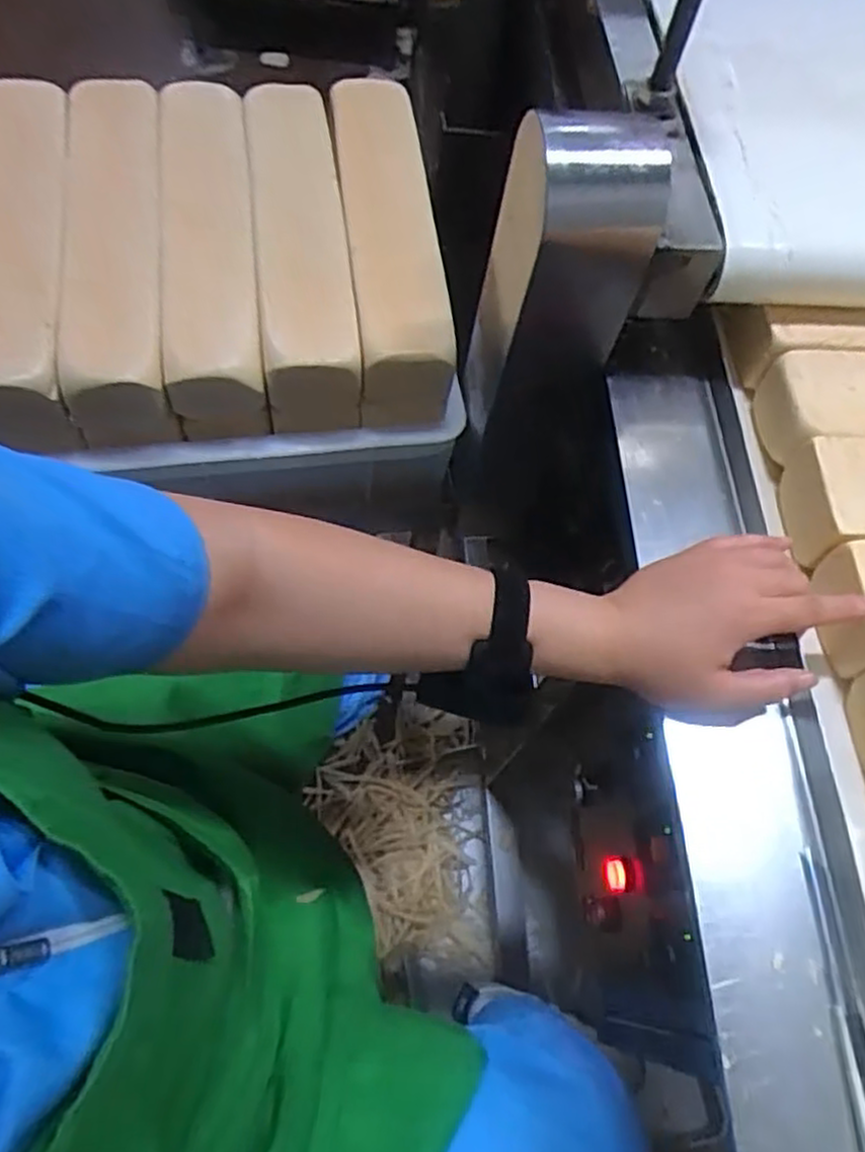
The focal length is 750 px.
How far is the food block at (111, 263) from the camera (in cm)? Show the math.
Edge pixels: (95, 81), (121, 447)
Physical span: about 27.8 cm
Apparent span = sqrt((121 - 95)^2 + (447 - 81)^2) = 367 px
Distance = focal length * physical span / apparent span = 750 * 27.8 / 367 = 56.8 cm
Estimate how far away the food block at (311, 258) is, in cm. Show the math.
Edge pixels: (291, 85), (317, 431)
Physical span: about 27.7 cm
Apparent span = sqrt((317 - 291)^2 + (431 - 85)^2) = 347 px
Distance = focal length * physical span / apparent span = 750 * 27.7 / 347 = 59.9 cm
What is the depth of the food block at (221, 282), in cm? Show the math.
Edge pixels: (189, 81), (219, 438)
Physical span: about 27.8 cm
Apparent span = sqrt((219 - 189)^2 + (438 - 81)^2) = 358 px
Distance = focal length * physical span / apparent span = 750 * 27.8 / 358 = 58.2 cm
